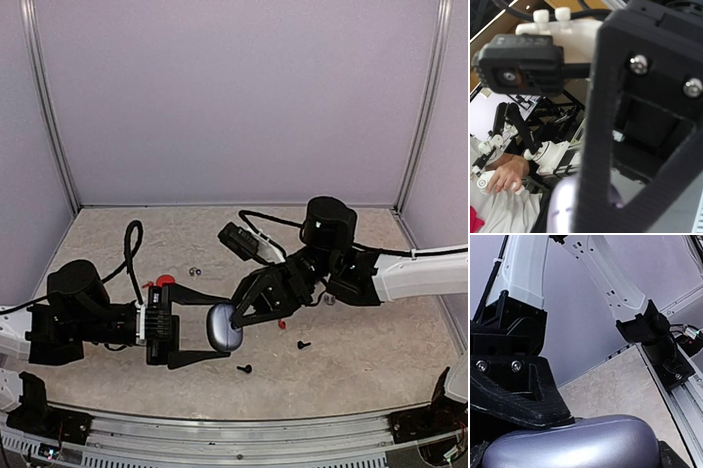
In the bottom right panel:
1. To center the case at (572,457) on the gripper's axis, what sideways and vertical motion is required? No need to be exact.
1 millimetre to the right and 20 millimetres up to line up with the case at (572,457).
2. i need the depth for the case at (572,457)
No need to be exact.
Around 73 millimetres.
